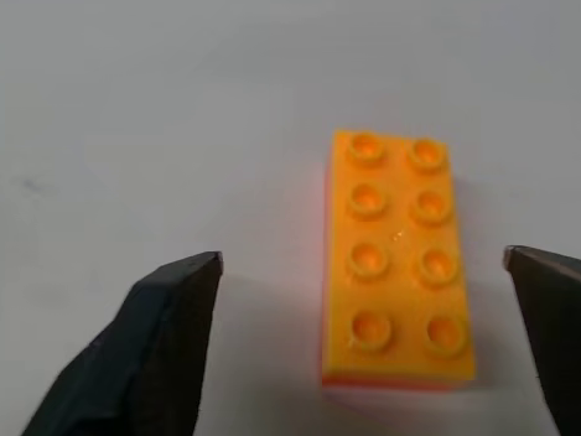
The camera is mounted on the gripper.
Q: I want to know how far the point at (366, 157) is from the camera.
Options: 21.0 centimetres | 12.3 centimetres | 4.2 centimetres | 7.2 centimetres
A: 12.3 centimetres
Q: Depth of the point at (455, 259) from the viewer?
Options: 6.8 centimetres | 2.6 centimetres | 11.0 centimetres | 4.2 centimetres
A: 11.0 centimetres
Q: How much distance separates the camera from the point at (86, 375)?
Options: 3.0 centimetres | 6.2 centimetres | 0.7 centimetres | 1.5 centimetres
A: 6.2 centimetres
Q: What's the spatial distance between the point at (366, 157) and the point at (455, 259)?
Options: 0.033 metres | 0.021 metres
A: 0.033 metres
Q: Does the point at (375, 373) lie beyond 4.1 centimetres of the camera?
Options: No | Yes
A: Yes
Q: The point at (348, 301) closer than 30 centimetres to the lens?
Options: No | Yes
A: Yes
